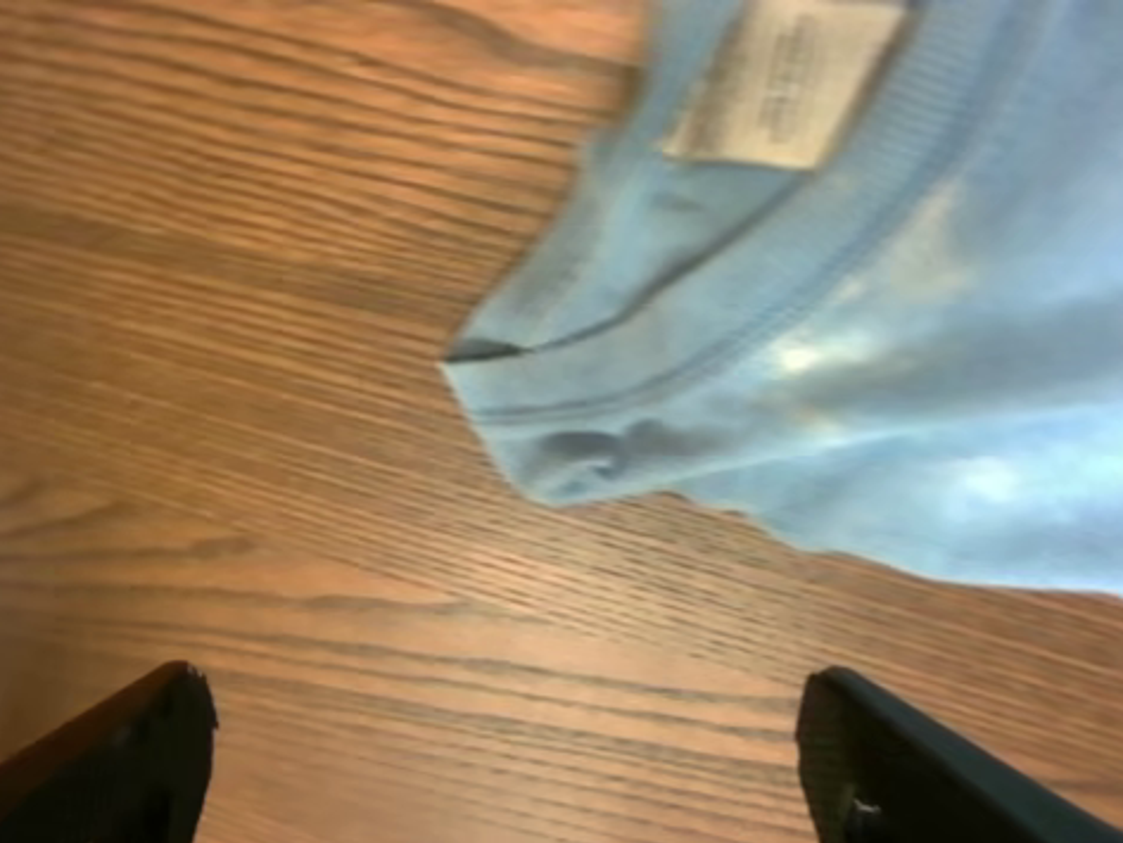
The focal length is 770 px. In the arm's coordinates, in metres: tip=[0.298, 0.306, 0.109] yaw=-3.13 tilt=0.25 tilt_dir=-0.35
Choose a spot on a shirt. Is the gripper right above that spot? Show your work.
Shirt: at (986, 333)
Spot straight below the gripper: (609, 412)
Error right in the image: about 0.084 m
Error up in the image: about 0.027 m
Image right, in the arm's axes = (cos(yaw), sin(yaw)) = (cos(-3.13), sin(-3.13)) = (-1.000, -0.012)
Image up, in the arm's axes = (-sin(yaw), cos(yaw)) = (0.012, -1.000)
Move = error right * image right + error up * image up = 0.084 * (-1.000, -0.012) + 0.027 * (0.012, -1.000) = (-0.084, -0.028) m
Goal = tip + move = (0.298, 0.306) + (-0.084, -0.028) = (0.214, 0.278) m
Length of the move = sqrt((-0.084)^2 + (-0.028)^2) = 0.089 m
Lined up (within 0.02 m)? 0.089 >= 0.02, so no
